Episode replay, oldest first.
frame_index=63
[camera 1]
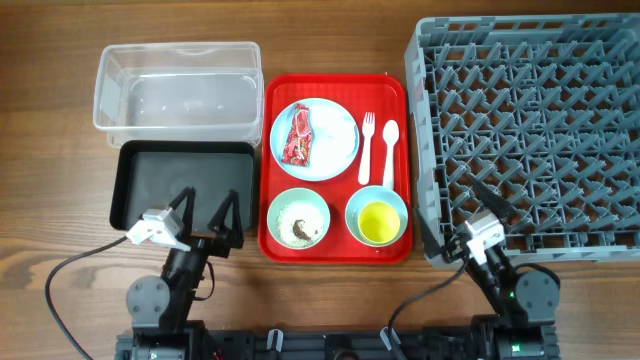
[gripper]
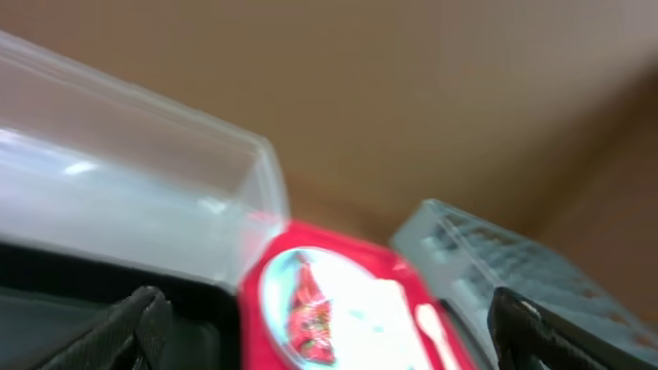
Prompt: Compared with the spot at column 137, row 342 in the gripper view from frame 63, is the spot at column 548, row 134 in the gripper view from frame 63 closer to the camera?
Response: No.

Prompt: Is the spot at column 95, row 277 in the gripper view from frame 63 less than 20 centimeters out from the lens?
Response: No.

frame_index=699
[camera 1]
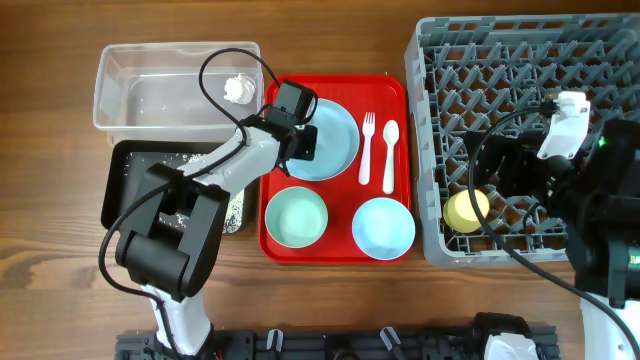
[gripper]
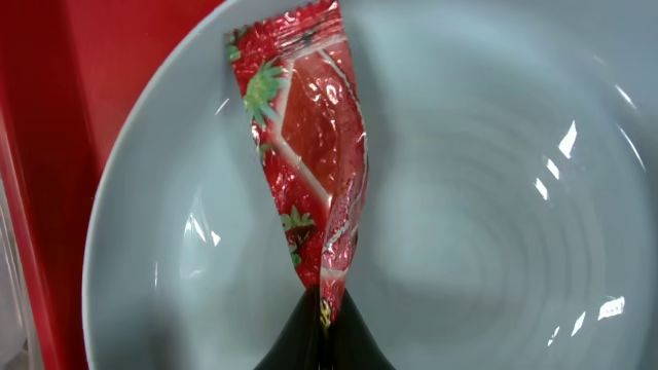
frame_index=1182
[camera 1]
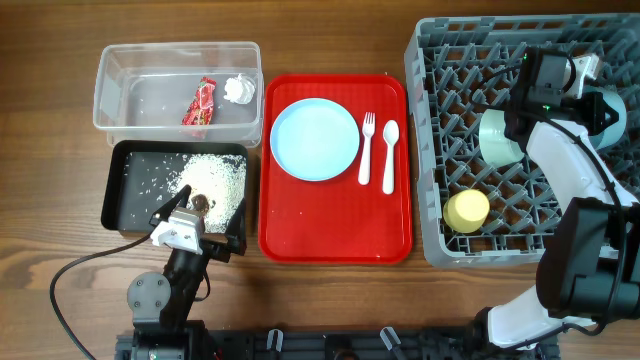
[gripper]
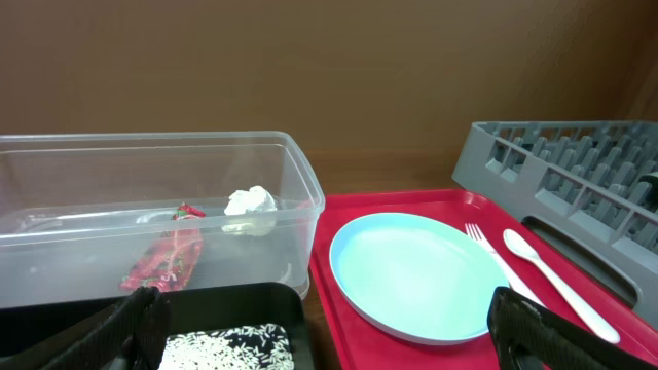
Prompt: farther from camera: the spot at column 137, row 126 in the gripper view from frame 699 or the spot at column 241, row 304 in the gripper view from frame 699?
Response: The spot at column 241, row 304 in the gripper view from frame 699.

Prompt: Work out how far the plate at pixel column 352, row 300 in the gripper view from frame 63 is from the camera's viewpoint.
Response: 41.1 centimeters.

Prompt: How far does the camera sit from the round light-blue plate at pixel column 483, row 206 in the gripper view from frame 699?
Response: 10.4 centimeters.

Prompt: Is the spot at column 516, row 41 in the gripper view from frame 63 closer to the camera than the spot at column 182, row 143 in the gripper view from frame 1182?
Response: No.

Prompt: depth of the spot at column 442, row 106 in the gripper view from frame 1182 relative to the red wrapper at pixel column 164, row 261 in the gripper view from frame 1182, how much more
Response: 43.0 centimeters.

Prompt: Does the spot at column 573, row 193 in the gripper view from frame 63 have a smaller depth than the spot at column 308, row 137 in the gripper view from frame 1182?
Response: No.

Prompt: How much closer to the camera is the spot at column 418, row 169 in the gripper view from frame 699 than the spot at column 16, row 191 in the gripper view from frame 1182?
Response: 25.1 centimeters.

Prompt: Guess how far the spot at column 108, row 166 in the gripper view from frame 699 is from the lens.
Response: 7.8 centimeters.

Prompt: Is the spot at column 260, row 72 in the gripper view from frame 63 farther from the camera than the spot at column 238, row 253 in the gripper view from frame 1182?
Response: Yes.

